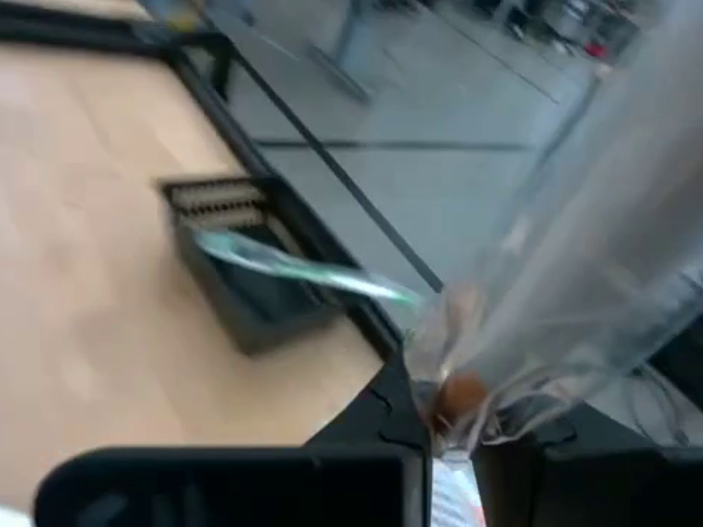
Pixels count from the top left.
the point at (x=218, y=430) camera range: 0.31m
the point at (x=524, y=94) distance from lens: 4.44m
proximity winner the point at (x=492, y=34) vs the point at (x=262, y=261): the point at (x=262, y=261)
